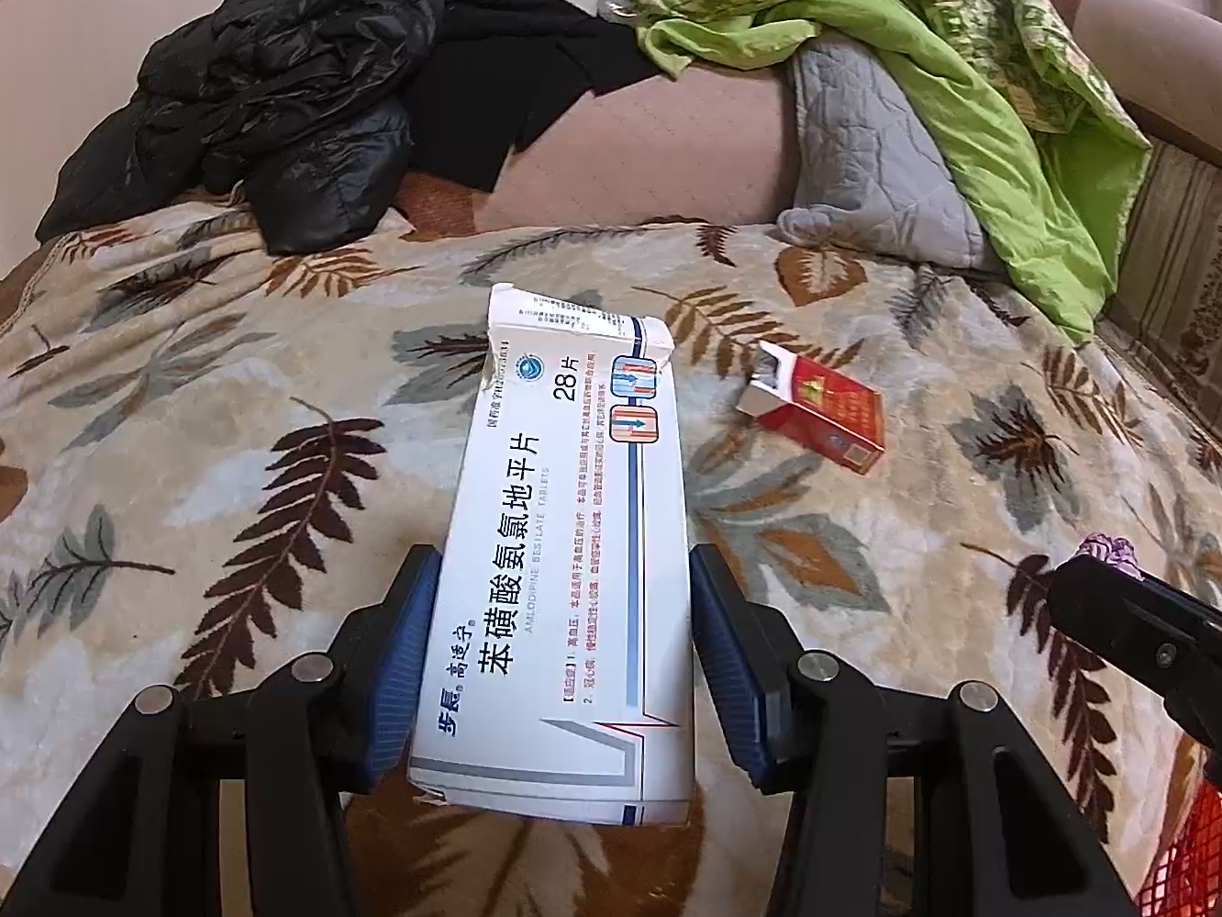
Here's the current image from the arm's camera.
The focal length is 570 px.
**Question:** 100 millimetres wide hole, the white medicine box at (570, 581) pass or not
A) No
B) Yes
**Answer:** B

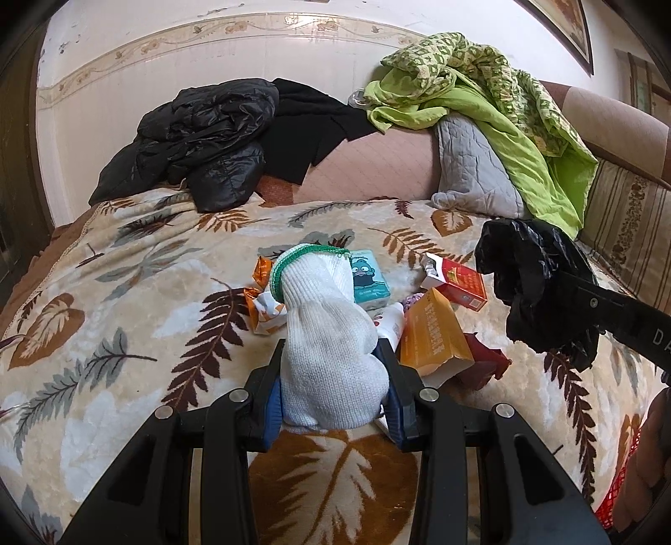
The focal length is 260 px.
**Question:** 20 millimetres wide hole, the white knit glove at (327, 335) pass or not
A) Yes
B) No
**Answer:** B

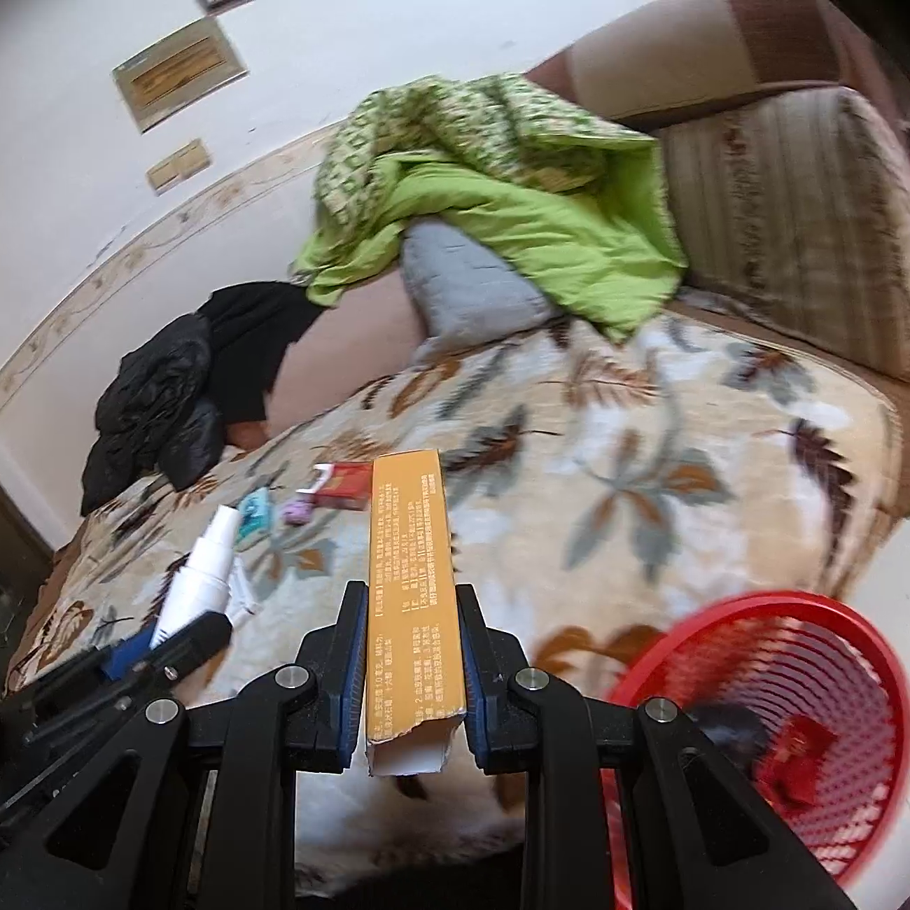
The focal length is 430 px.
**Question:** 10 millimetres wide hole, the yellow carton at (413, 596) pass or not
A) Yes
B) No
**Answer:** B

